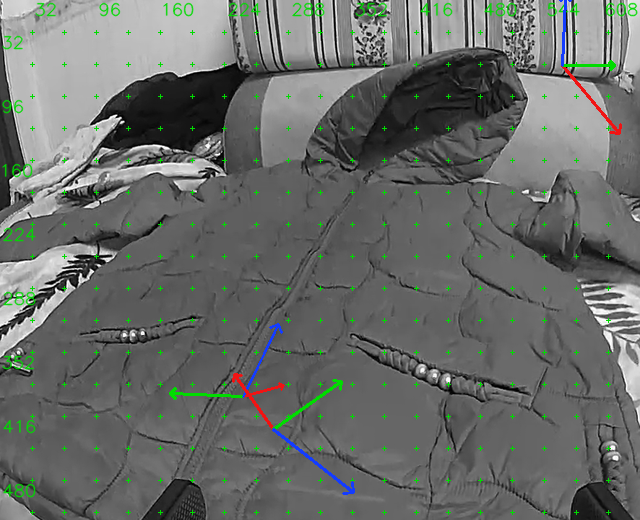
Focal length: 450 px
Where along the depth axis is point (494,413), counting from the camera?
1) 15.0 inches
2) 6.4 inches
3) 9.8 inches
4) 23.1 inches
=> 3)
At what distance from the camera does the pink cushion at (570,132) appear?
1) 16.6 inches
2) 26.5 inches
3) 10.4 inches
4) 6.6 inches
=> 2)
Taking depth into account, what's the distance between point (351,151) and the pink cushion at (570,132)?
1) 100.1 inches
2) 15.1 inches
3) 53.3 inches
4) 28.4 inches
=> 2)
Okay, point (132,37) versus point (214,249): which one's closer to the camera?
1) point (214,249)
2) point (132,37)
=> 1)
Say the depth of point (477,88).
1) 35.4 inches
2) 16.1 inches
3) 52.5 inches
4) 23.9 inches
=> 4)
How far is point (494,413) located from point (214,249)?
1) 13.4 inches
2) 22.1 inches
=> 1)
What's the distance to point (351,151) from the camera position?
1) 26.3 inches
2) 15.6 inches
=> 1)
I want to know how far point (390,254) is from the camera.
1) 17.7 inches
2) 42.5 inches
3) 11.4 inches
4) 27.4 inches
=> 1)
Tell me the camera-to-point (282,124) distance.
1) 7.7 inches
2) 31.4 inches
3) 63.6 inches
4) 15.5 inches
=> 2)
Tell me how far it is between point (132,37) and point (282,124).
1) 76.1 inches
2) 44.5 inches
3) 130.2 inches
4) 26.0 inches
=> 4)
